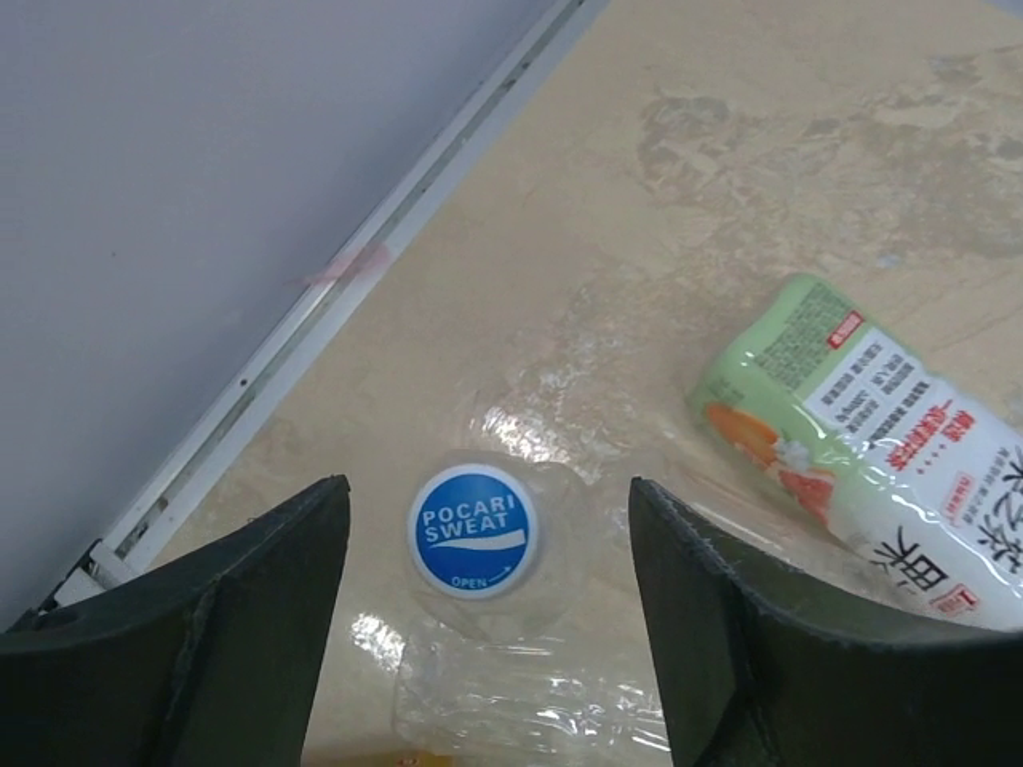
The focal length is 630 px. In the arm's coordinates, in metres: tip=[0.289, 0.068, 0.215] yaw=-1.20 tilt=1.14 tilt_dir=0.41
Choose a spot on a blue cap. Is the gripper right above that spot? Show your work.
Blue cap: pixel (473, 529)
Going straight down, the gripper lands at: (487, 491)
Gap right in the image ≈ -0.001 m
Gap up in the image ≈ -0.010 m
Image right, in the arm's axes = (cos(yaw), sin(yaw)) = (cos(-1.20), sin(-1.20)) = (0.362, -0.932)
Image up, in the arm's axes = (-sin(yaw), cos(yaw)) = (0.932, 0.362)
Move = gap right × image right + gap up × image up = -0.001 × (0.362, -0.932) + (-0.010) × (0.932, 0.362) = (-0.010, -0.003) m
Target = tip + move = (0.289, 0.068) + (-0.010, -0.003) = (0.279, 0.065) m
Distance to move = √((-0.010)² + (-0.003)²) = 0.010 m
Lined up (within 0.02 m)? 0.010 < 0.02, so yes
